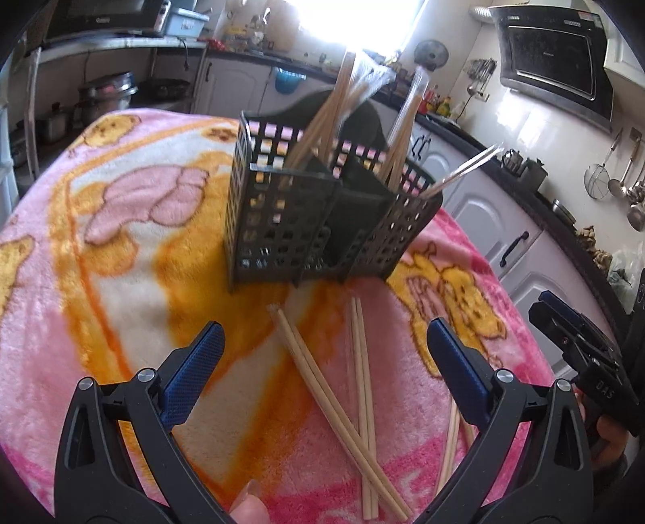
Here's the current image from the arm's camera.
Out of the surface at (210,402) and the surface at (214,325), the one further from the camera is the surface at (210,402).
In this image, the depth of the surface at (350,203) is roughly 17.8 centimeters.
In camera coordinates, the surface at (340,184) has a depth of 15.6 centimeters.
